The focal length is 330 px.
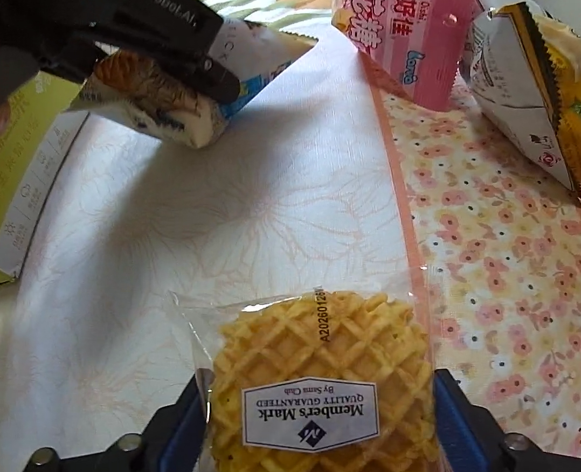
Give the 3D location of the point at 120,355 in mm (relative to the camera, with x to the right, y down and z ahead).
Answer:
(-82, 53, 135)

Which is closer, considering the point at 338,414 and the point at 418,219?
the point at 338,414

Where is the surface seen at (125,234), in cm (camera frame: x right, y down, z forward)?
(-9.3, -0.4, 17.2)

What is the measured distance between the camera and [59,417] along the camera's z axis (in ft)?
0.41

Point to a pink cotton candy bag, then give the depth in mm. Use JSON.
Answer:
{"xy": [406, 19], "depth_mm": 143}

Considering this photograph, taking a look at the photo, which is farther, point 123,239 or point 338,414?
point 123,239

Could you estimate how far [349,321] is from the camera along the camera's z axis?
0.336 ft

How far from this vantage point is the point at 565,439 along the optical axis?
0.08 metres

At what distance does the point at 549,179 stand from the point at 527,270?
6.5 centimetres

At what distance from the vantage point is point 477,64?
4.84 inches

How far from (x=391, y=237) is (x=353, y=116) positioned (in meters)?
0.08

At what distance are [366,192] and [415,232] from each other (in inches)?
1.23

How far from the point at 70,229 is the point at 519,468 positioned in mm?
251

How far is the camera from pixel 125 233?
0.17m

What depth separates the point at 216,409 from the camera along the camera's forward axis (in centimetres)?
9.5

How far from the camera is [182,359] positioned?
12.9 centimetres

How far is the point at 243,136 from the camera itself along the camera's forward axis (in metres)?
0.19

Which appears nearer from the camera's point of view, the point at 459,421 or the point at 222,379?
the point at 459,421

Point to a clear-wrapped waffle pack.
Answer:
[320,401]

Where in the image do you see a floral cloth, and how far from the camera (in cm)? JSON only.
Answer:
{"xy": [509, 256], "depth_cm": 12.6}
